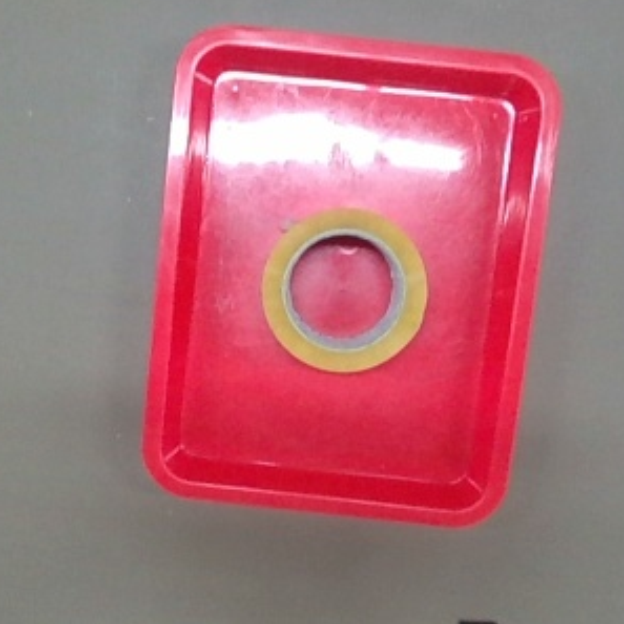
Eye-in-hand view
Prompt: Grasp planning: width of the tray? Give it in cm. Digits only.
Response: 26.4

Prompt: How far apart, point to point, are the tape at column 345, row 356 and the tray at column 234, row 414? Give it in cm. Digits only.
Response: 10.4

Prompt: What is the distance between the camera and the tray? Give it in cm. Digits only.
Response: 61.2

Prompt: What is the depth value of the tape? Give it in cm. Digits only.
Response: 56.3

